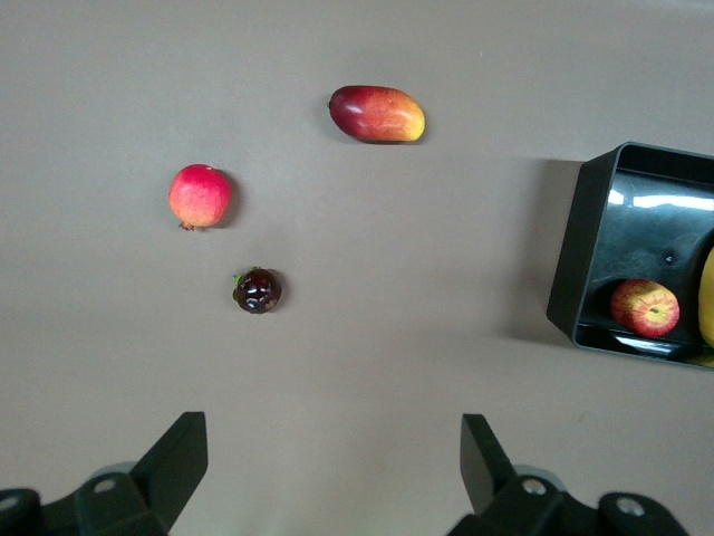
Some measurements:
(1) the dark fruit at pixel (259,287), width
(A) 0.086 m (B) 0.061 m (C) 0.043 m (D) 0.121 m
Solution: B
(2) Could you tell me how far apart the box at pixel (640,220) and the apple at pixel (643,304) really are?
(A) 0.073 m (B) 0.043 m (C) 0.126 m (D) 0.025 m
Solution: C
